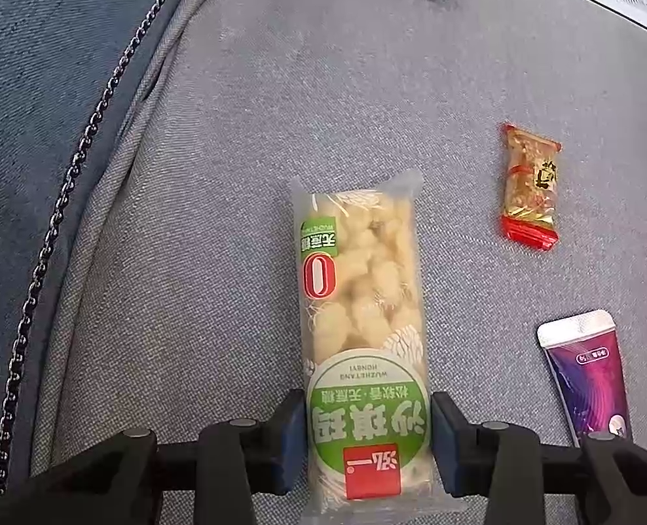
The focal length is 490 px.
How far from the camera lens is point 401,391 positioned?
13.6 centimetres

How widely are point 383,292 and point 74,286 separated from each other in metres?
0.112

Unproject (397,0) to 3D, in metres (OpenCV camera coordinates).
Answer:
(0.040, -0.157, 0.259)

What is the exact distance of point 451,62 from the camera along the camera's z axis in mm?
244

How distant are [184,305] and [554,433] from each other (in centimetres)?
15.5

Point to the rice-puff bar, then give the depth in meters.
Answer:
[359,333], 0.142 meters

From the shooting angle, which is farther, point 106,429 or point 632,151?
point 632,151

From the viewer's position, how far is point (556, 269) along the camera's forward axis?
8.03 inches

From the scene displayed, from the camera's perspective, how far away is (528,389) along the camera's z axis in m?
0.181

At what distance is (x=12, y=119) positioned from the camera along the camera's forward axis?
0.108 metres

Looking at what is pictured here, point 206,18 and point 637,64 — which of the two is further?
point 637,64

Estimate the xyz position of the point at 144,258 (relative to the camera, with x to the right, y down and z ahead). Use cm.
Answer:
(-6.8, -0.2, 17.7)

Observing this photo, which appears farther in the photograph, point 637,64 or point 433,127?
point 637,64

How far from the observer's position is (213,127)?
0.208 metres

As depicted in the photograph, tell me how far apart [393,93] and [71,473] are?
212 mm

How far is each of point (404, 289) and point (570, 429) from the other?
102mm

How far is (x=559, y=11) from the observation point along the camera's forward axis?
0.283 meters

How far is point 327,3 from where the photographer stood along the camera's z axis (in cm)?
25.2
